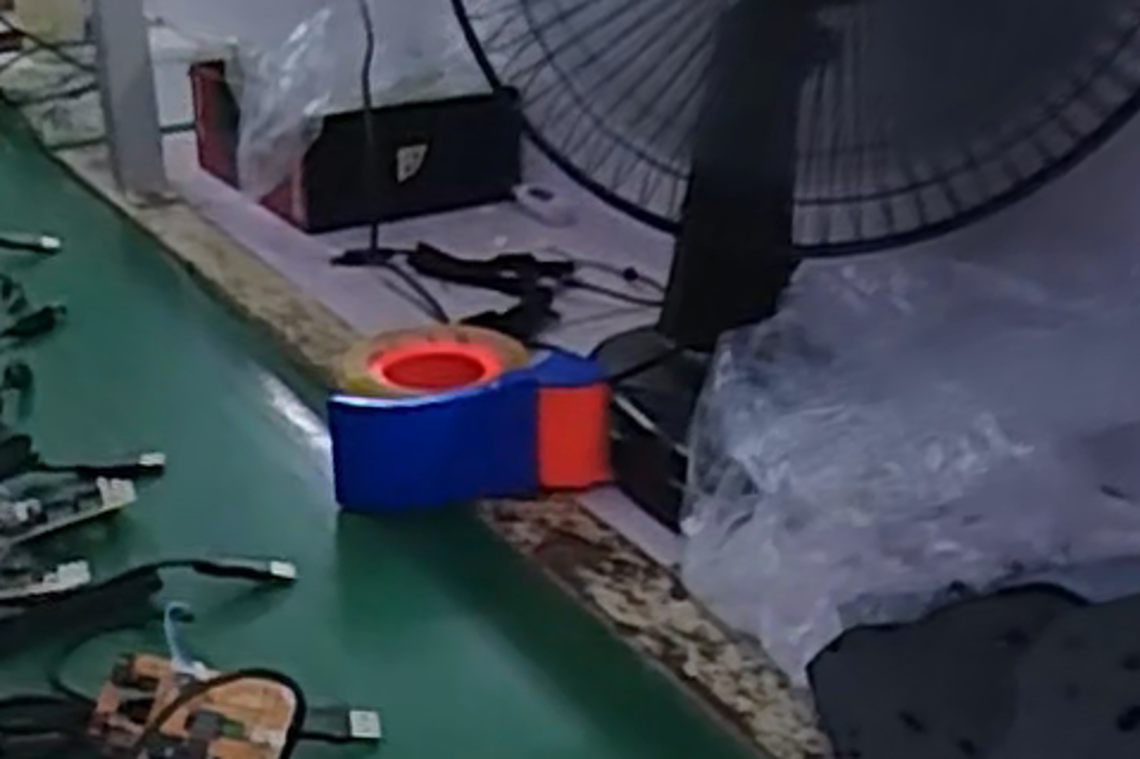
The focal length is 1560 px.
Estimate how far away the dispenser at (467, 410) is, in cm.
84.3
